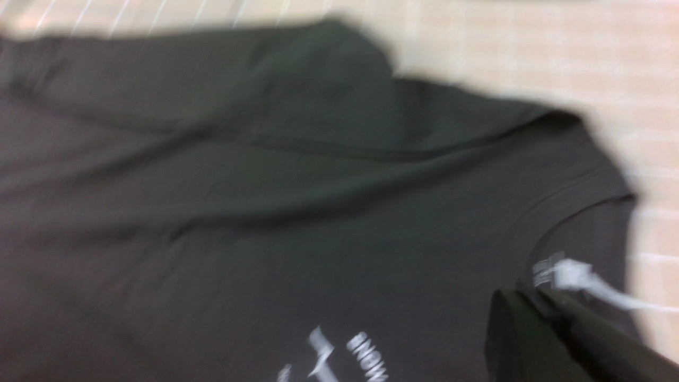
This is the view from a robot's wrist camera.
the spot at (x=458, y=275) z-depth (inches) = 14.3
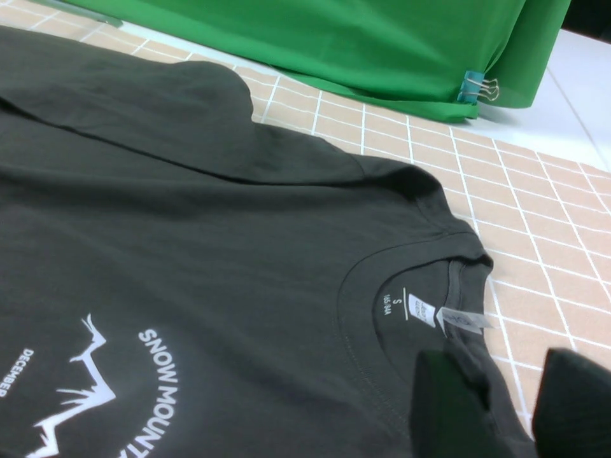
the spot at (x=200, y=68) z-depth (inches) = 21.2
